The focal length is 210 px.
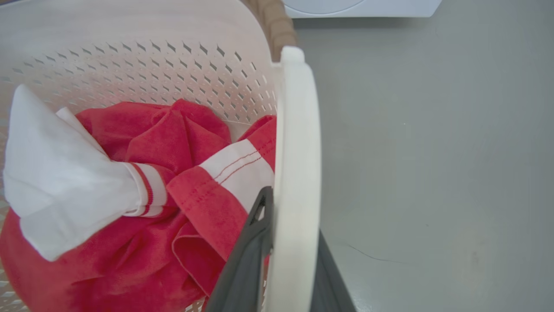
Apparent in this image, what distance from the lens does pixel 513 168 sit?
0.170 meters
